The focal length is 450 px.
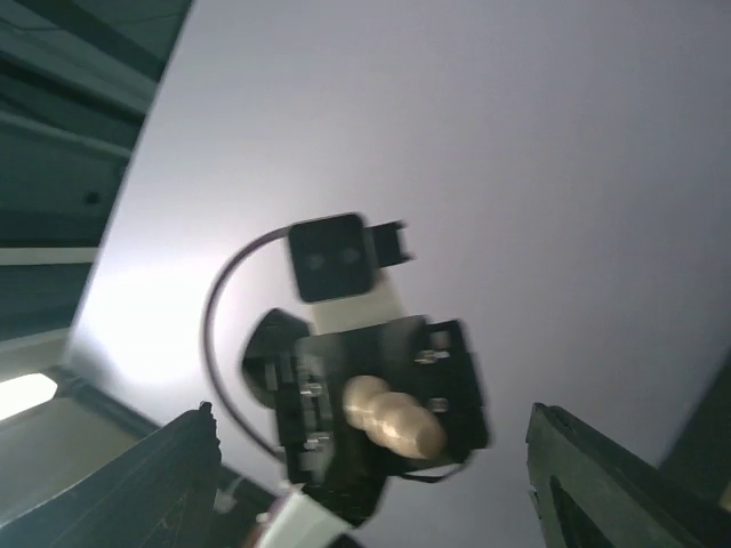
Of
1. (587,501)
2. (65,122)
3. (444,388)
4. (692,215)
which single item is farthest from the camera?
(65,122)

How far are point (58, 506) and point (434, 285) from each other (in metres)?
0.663

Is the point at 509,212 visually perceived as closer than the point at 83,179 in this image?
Yes

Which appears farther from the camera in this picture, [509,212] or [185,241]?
[185,241]

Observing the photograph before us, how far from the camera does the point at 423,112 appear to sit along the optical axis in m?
0.688

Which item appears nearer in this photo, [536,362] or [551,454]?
[551,454]

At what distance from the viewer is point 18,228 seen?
2.205 m

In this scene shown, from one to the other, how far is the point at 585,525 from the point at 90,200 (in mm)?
2849

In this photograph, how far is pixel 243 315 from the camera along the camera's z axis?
0.800 m

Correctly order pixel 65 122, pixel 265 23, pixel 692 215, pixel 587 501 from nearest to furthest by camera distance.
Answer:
pixel 587 501, pixel 692 215, pixel 265 23, pixel 65 122

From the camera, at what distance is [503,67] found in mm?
657

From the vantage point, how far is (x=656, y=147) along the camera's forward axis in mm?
620

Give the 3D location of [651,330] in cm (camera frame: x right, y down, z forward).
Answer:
(41.8, 7.9, 63.6)

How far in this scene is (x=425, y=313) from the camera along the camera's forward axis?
2.318ft

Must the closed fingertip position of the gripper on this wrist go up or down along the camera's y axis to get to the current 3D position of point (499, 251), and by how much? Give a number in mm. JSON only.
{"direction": "up", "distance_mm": 69}

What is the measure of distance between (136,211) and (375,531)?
28.03 inches

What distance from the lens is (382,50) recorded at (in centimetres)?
69.6

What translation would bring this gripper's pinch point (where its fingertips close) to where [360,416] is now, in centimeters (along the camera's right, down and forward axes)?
(-0.3, 1.0, 4.1)

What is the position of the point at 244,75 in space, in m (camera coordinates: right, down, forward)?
(-0.197, -0.340, 0.757)

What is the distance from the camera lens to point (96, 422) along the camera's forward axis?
2.855 feet

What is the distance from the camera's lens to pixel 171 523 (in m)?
0.080

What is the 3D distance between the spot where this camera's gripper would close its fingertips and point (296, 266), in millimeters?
141

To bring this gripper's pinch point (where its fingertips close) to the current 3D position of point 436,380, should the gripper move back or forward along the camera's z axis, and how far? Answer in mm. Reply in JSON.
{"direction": "forward", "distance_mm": 114}

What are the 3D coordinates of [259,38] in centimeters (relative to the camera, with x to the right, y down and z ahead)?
(-17.0, -39.9, 74.6)

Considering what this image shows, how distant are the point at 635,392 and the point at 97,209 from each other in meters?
2.712

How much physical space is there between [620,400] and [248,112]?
744mm

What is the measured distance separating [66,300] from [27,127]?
2.654 ft
